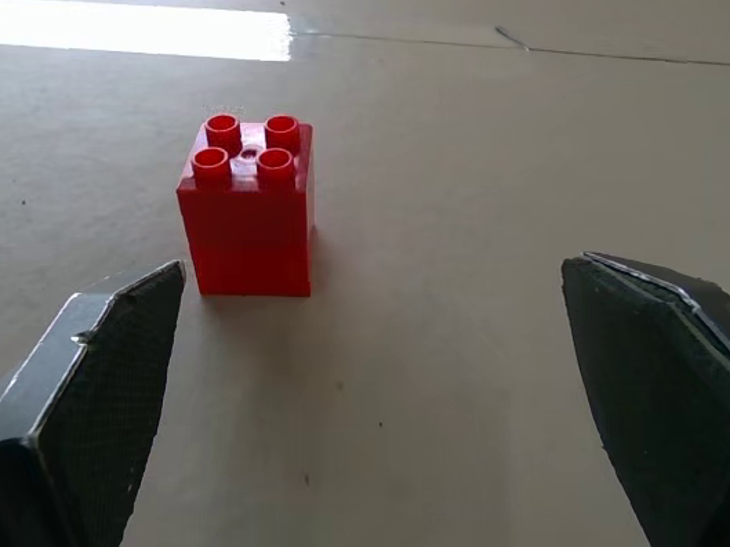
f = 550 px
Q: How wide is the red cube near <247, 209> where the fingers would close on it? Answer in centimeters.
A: about 3.3 centimetres
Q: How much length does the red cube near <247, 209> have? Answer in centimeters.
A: about 4.7 centimetres
